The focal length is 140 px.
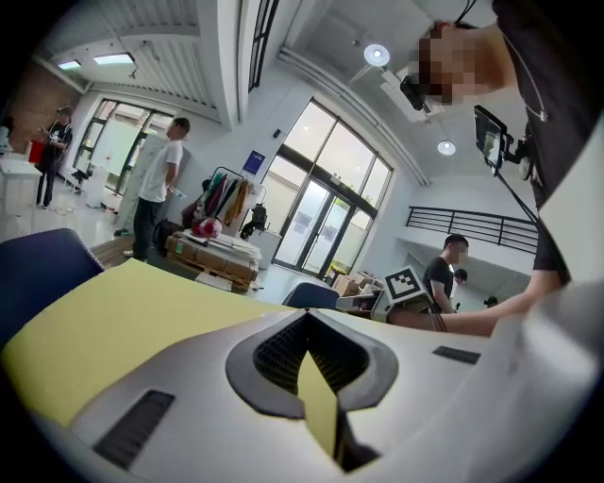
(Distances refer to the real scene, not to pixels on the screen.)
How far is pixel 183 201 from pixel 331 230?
357.9cm

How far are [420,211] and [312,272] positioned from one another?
4.247m

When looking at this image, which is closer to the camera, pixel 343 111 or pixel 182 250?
pixel 182 250

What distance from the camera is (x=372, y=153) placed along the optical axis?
3.943 m

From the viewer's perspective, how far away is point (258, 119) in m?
2.448

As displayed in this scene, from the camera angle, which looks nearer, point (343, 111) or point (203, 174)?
point (203, 174)

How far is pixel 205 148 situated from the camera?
2.222m

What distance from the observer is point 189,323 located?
28.0 cm

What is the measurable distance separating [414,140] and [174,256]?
23.117 feet

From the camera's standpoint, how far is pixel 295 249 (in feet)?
12.075

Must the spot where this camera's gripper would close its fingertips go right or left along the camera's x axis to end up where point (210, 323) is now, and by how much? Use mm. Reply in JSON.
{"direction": "left", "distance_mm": 265}

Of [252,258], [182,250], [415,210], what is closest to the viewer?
[182,250]

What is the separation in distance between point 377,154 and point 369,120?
1171 mm

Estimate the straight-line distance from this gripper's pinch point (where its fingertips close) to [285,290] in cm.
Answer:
251.0

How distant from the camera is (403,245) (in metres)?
4.728

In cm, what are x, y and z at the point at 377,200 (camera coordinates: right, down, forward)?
(239.7, -129.7, 429.4)

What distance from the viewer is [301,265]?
12.385 ft

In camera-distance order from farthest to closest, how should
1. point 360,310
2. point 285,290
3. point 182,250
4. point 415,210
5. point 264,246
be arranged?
1. point 415,210
2. point 264,246
3. point 285,290
4. point 182,250
5. point 360,310

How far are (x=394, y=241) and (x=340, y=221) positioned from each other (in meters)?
2.291

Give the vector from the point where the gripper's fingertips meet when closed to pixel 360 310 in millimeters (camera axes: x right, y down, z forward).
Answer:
(226, 242, 427)

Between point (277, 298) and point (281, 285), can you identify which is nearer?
point (277, 298)

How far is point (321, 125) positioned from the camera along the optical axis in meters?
3.241

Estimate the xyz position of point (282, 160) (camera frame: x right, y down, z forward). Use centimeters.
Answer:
(-49.9, -188.9, 313.3)

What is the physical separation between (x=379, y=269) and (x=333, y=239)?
2.066 m

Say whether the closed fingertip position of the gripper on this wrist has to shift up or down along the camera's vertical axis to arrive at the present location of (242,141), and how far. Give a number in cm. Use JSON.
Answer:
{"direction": "up", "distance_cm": 206.0}

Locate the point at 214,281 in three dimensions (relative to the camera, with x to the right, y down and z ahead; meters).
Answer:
(-1.090, 0.512, 1.556)

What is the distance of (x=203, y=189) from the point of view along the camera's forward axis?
217.7 cm
